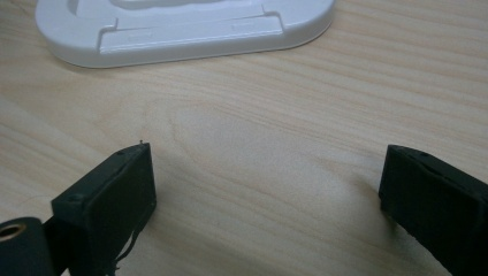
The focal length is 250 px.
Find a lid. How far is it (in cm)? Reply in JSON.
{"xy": [185, 28], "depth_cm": 13.0}
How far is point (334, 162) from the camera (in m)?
0.105
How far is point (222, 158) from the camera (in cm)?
10.6
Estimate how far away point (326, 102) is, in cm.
11.9
